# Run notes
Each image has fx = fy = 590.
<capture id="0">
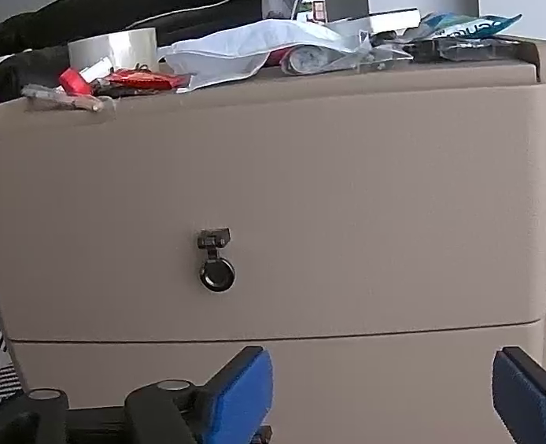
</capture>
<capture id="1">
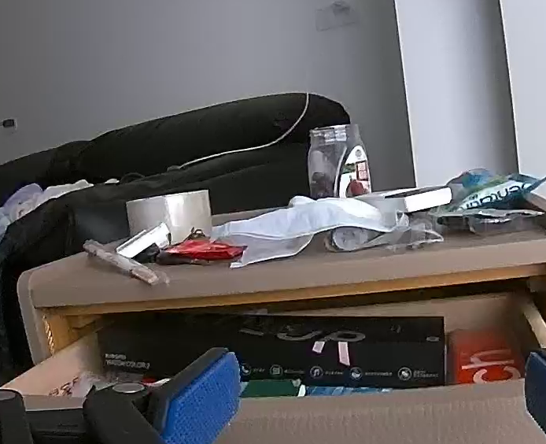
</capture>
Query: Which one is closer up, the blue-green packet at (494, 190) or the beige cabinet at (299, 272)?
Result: The beige cabinet.
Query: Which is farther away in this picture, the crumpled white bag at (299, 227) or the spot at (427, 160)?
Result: The spot at (427, 160).
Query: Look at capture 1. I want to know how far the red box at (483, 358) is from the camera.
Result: About 0.373 meters.
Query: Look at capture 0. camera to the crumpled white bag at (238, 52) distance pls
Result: About 0.356 meters.
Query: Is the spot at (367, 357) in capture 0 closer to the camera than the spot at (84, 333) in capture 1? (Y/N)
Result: Y.
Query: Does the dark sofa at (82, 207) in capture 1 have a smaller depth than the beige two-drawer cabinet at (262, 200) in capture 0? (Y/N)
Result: N.
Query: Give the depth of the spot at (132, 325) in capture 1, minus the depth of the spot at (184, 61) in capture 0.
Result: 0.092 meters.
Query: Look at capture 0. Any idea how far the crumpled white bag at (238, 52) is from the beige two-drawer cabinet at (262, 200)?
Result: About 0.093 meters.
